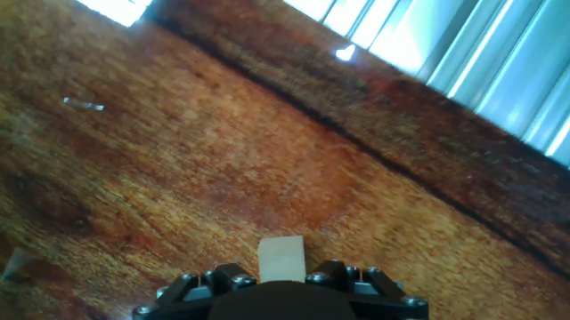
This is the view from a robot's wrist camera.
> From this vantage point, how far off is the spot at pixel (61, 235) (cm)?
29.6 centimeters
> What distance is the spot at pixel (457, 17) from the camera at (cm)?
28.8 centimeters
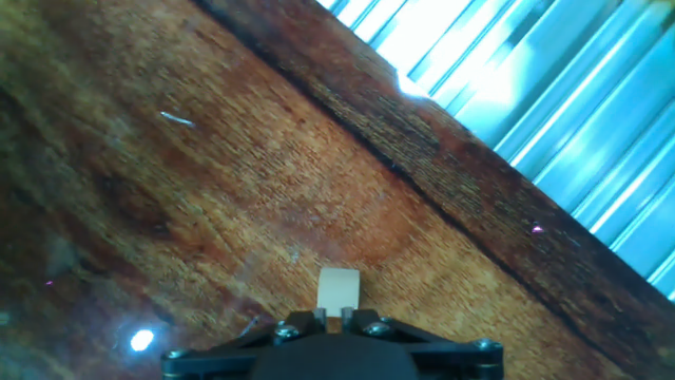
> From this vantage point, how far off is the spot at pixel (189, 293) (cm)?
38.2 centimeters
> What distance is the spot at pixel (81, 241) from the camera at (cm)?
38.3 centimeters
